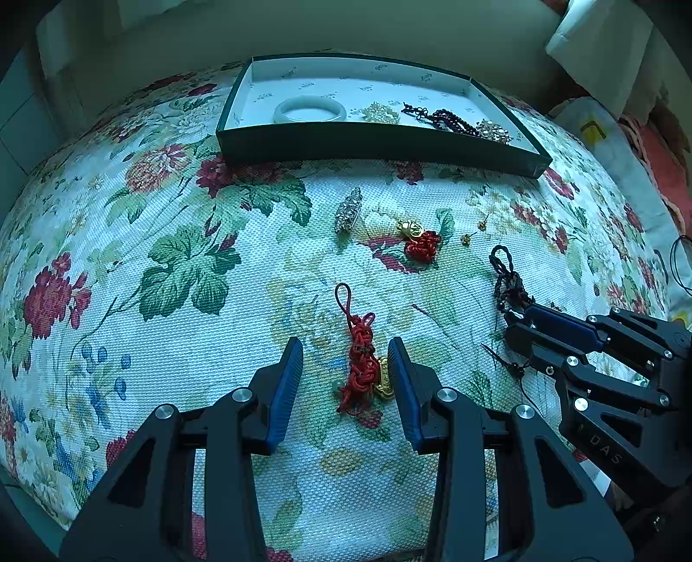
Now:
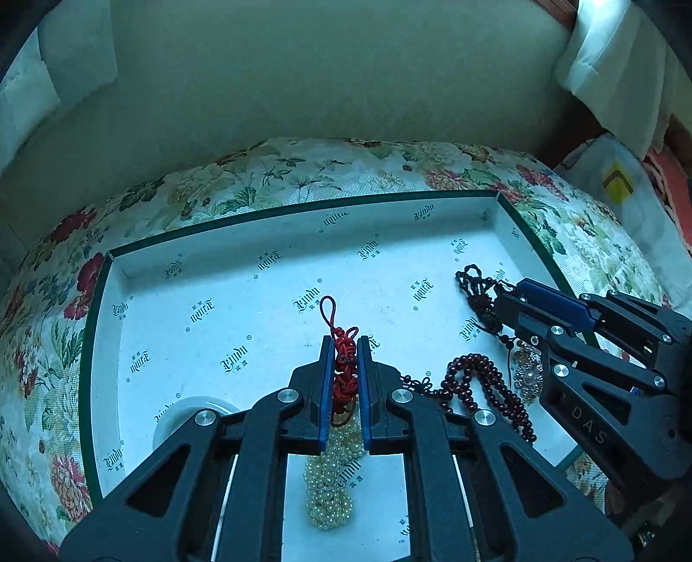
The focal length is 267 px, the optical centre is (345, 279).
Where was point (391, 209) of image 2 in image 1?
[408, 69]
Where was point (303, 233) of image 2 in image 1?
[364, 70]
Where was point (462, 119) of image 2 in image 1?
[465, 65]
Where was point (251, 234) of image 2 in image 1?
[338, 64]
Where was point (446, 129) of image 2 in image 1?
[452, 70]
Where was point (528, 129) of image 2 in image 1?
[521, 84]
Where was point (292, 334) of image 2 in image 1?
[358, 94]
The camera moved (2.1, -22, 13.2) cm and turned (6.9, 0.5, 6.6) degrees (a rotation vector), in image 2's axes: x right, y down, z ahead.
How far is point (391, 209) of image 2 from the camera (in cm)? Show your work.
In image 1: (408, 69)
Lens distortion: too large to triangulate
Estimated depth ≈ 19.1 cm
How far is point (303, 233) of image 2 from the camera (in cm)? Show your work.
In image 1: (364, 70)
Lens distortion: too large to triangulate
Estimated depth ≈ 18.6 cm
